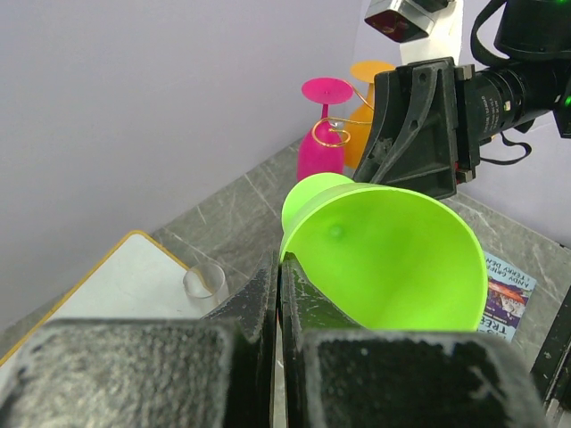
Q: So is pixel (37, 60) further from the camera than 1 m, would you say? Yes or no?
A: No
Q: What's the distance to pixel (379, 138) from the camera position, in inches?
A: Looks like 11.5 in.
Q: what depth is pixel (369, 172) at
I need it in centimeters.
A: Approximately 29.2 cm.
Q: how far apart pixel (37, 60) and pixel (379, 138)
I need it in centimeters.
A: Straight line: 44.1 cm.
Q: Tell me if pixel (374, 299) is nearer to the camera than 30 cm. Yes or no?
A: Yes
